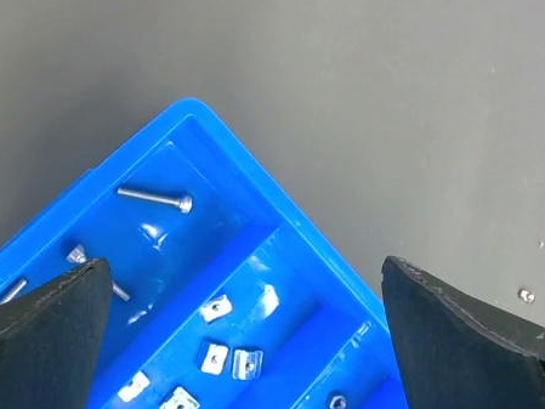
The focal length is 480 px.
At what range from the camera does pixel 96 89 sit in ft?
0.988

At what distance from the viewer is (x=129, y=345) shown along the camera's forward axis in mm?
296

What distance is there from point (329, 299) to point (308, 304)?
0.026m

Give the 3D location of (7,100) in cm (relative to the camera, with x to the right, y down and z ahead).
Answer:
(-16.4, -6.5, 28.3)

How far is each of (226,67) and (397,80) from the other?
140 millimetres

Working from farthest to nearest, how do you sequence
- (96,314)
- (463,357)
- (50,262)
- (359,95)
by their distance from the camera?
(359,95) > (50,262) > (96,314) > (463,357)

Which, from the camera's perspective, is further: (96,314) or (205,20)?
(205,20)

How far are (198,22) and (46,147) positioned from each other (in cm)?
13.3

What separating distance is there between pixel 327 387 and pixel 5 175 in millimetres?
265

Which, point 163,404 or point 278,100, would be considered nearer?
point 163,404

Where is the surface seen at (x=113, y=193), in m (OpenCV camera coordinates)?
(-0.101, -0.007, 0.296)

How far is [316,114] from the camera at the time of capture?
0.356 m

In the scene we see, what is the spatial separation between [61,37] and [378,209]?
0.839 ft

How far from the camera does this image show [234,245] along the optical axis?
1.006 feet

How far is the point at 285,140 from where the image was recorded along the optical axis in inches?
13.65

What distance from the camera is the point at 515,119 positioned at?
16.64 inches

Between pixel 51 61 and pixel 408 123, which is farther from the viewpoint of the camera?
pixel 408 123

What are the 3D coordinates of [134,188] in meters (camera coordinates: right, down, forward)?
(-0.089, -0.010, 0.300)

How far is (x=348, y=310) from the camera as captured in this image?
307mm

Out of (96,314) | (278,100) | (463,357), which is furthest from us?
(278,100)

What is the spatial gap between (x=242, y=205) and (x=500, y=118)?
0.832 feet

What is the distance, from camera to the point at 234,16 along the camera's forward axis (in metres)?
0.335

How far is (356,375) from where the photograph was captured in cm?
35.9
